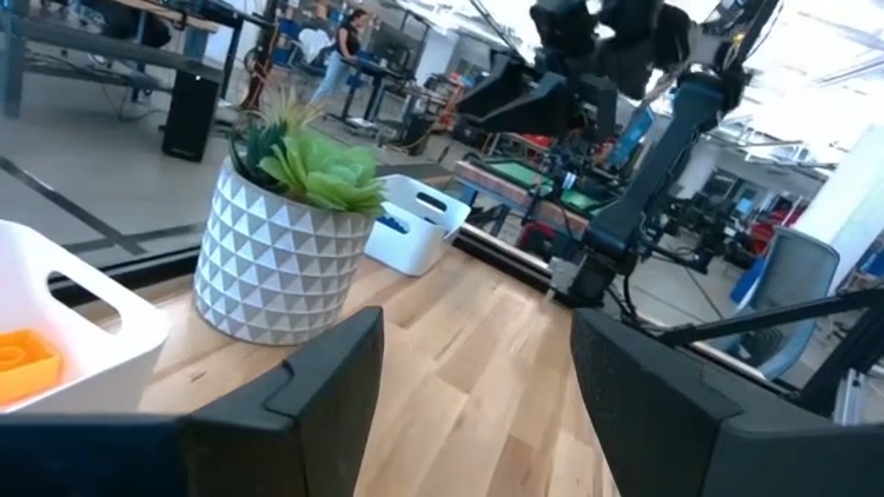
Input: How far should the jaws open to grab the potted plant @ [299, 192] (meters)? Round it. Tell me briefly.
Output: Edge to edge, the potted plant @ [299, 192] spans 0.12 meters.
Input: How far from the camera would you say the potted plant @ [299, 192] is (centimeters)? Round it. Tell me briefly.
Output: Relative to the camera, the potted plant @ [299, 192] sits at a depth of 33 centimeters.
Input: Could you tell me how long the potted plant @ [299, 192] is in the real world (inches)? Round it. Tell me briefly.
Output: Measured end to end, the potted plant @ [299, 192] is approximately 7 inches.
